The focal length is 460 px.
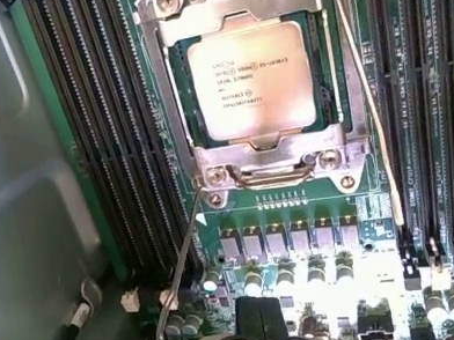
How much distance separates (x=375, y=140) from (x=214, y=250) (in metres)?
0.09

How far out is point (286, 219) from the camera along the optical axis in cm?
19.9

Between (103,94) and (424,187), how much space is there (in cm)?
13.5

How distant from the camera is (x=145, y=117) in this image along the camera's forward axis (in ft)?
0.61

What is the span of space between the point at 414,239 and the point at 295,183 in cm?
5.5

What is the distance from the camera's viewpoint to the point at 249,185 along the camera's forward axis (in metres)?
0.19

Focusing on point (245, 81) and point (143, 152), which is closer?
point (245, 81)

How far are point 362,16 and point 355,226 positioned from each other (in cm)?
8.1

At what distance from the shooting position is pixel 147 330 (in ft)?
0.80

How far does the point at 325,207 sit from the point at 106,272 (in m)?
0.12

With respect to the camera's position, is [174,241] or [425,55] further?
[174,241]

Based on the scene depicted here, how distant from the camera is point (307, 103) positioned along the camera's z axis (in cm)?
16.9

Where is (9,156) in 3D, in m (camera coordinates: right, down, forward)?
(-0.086, -0.005, 0.179)

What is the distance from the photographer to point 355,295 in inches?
8.22

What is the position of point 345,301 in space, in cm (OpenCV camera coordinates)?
(5.5, 6.1, 21.1)

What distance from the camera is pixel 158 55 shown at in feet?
0.59

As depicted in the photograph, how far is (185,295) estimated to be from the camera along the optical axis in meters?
0.20

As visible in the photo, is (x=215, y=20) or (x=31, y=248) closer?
(x=215, y=20)

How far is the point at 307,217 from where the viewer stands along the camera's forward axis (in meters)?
0.20

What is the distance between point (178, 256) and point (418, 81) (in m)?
0.12

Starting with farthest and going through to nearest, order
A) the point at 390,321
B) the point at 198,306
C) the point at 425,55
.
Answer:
the point at 198,306 → the point at 390,321 → the point at 425,55

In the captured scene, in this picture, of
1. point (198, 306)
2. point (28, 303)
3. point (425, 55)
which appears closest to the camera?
point (425, 55)

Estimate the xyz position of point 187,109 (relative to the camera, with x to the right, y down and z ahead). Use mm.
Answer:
(-16, -25, 186)
